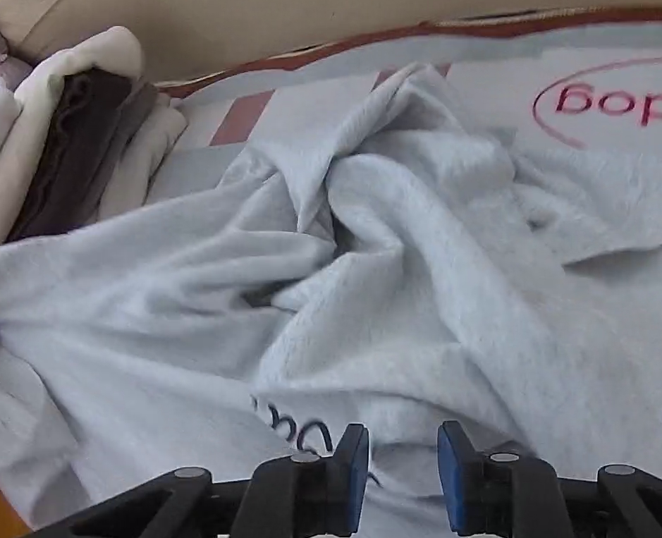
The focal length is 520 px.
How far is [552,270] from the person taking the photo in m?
0.213

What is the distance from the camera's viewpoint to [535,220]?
23.5 cm

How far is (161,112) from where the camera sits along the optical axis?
22.94 inches

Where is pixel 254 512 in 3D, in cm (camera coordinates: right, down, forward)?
(-1.2, 3.6, 7.1)

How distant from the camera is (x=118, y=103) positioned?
0.515m

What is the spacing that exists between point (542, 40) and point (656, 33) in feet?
0.270

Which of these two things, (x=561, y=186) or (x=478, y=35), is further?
(x=478, y=35)

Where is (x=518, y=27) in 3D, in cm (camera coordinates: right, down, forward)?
(13.3, -18.2, 33.3)

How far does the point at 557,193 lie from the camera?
252 millimetres

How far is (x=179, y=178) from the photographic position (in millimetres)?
547

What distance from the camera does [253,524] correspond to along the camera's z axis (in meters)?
0.067

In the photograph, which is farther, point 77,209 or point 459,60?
point 77,209

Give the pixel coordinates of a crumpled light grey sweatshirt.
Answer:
[442, 280]

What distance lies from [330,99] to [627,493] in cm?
40.2

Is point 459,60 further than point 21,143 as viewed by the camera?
No

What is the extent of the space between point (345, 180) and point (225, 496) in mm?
186

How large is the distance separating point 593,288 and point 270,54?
0.444m

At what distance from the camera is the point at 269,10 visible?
1.505ft
